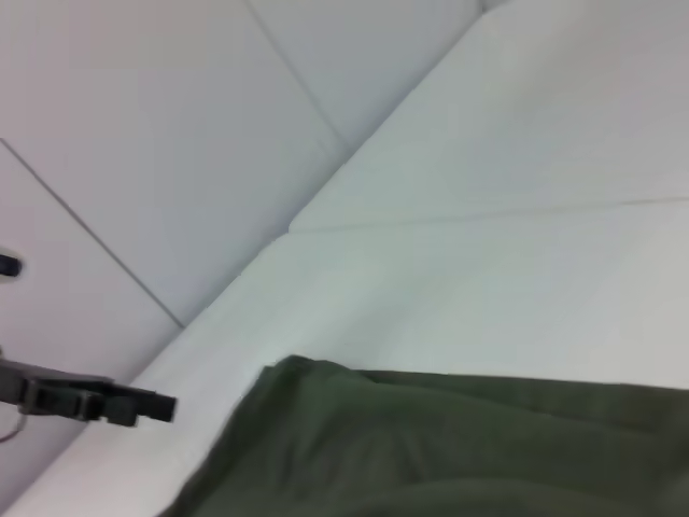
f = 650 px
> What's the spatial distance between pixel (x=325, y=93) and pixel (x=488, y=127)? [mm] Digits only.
343
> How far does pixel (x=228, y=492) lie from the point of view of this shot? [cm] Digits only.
51.4
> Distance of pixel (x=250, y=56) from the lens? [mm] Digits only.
974
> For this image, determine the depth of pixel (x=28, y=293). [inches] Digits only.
32.3
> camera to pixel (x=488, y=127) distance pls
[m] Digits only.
0.798
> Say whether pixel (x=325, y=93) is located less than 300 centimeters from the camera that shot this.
yep
